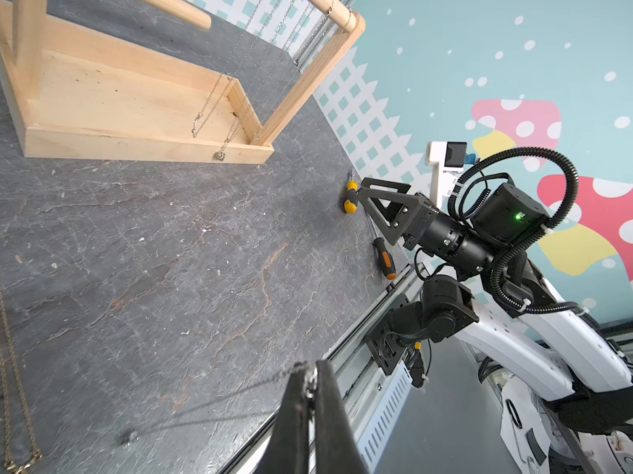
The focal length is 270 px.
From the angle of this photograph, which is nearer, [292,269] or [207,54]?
[292,269]

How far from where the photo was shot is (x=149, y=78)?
14.80 inches

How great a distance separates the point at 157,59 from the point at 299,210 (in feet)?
0.995

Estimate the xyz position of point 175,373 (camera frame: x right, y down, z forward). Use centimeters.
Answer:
(-13.2, 11.9, 24.5)

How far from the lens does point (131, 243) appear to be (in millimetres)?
266

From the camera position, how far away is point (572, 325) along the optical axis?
378 mm

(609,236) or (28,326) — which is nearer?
(28,326)

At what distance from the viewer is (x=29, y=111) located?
21.7 centimetres

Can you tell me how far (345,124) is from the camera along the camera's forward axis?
33.45 inches

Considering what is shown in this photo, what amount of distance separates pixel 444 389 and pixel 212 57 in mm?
786

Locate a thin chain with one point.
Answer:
[260,385]

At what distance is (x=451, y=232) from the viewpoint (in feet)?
1.235

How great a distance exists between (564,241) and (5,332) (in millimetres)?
882

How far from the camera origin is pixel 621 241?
1.835ft

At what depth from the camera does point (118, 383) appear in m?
0.214

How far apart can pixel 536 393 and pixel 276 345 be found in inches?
17.78

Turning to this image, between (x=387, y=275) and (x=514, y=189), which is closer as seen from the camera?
(x=514, y=189)

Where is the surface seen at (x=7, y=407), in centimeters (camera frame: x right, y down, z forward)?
(-20.4, 10.6, 17.1)
